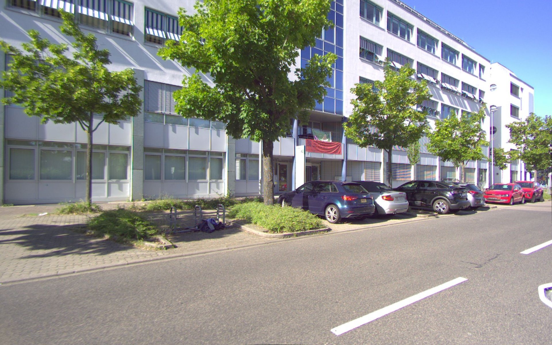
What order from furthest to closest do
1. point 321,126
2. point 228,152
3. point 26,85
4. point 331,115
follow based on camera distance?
1. point 321,126
2. point 331,115
3. point 228,152
4. point 26,85

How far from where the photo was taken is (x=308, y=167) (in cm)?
2534

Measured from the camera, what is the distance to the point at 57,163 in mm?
13429

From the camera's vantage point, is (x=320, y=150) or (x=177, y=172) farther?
(x=320, y=150)

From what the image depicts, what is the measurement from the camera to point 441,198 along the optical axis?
13.3 m

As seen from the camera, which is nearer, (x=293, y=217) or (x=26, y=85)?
(x=293, y=217)

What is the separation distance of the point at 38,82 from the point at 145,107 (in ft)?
22.3

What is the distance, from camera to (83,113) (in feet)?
35.0

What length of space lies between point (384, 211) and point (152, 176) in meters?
12.3

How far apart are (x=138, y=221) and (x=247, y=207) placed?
3.53m

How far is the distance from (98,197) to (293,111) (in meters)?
11.0

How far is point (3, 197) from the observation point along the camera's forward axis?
12.2 m

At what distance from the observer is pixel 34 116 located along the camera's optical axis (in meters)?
12.6

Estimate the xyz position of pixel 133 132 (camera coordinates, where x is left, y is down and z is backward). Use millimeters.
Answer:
(7550, -2076, -14745)

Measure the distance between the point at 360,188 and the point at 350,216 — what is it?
1.35 metres

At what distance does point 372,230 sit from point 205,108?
6306mm

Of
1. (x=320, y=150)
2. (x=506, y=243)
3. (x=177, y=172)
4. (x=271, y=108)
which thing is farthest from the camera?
(x=320, y=150)

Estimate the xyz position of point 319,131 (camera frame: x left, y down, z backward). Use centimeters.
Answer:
(-334, -332, -2292)

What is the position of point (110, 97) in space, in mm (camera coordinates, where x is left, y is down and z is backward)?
(6928, -3071, -11698)

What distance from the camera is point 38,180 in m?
12.9

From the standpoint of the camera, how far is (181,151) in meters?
16.6

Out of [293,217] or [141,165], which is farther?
[141,165]

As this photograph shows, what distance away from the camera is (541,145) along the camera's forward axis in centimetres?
2676
